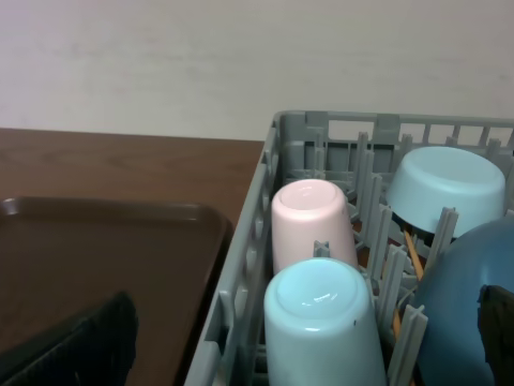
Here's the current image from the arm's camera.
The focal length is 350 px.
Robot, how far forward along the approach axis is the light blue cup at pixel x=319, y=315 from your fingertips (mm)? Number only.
58
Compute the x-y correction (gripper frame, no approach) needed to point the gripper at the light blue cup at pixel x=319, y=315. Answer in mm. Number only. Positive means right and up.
9, -55
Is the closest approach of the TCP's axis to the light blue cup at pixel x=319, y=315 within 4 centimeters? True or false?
false
